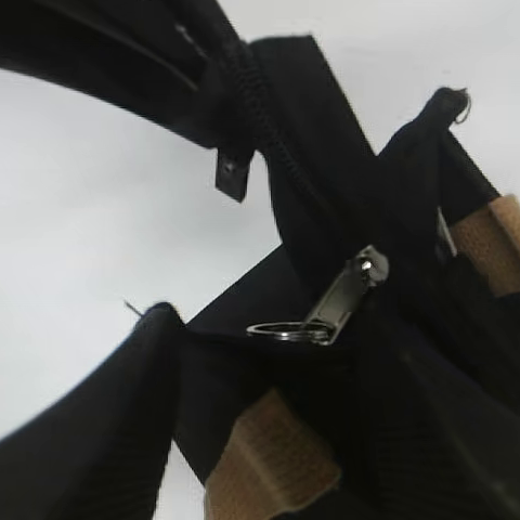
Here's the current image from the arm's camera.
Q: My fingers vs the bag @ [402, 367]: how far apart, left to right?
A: Right by 22 millimetres.
